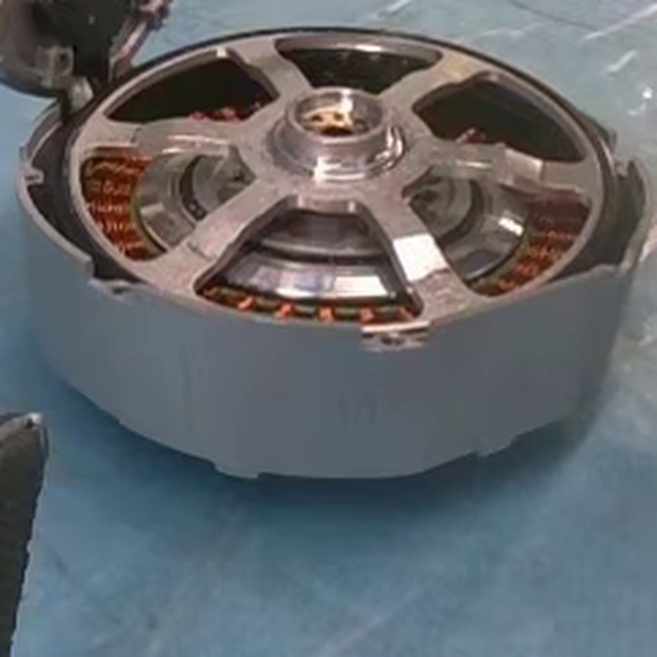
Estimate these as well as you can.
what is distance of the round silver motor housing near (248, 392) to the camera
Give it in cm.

Approximately 12.8 cm

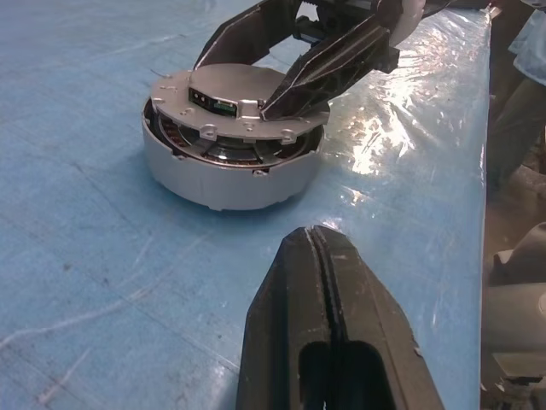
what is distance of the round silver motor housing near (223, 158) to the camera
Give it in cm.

Approximately 14.2 cm

